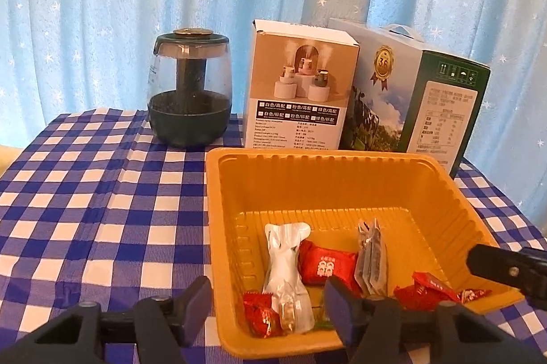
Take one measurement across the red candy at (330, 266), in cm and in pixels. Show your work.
Real size ~ 5.1 cm
Edges: (298, 260), (354, 272)
Size in the image = sqrt((354 - 298)**2 + (272 - 260)**2) = 57 px
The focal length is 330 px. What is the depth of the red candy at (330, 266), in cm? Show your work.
Distance = focal length * real size / size in the image = 330 * 5.1 / 57 = 29.5 cm
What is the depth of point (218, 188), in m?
0.285
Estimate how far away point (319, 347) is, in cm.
18.8
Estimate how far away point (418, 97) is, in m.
0.348
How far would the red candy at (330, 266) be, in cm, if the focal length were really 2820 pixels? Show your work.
Distance = focal length * real size / size in the image = 2820 * 5.1 / 57 = 252.3 cm
